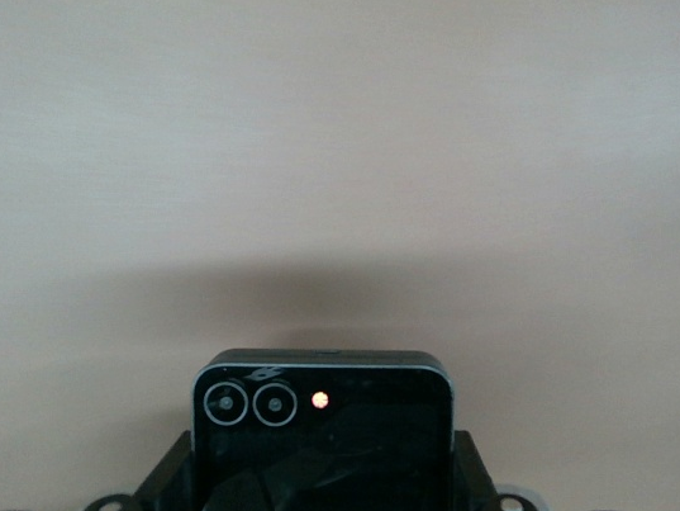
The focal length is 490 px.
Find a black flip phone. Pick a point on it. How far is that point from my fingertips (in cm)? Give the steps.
Where the fingertips would meet: at (325, 450), depth ≈ 16.4 cm
Black flip phone: at (322, 445), depth ≈ 13.0 cm
Ahead = object depth - fingertip depth = 13.0 - 16.4 = -3.4 cm
Right of the fingertips ≈ 0.1 cm
Down from the fingertips ≈ -1.4 cm
Distance = √(ahead² + right² + down²) = √((-3.4)² + 0.1² + (-1.4)²) = 3.7 cm
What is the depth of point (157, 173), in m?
0.197
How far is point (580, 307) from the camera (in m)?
0.241
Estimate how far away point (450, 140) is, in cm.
22.0
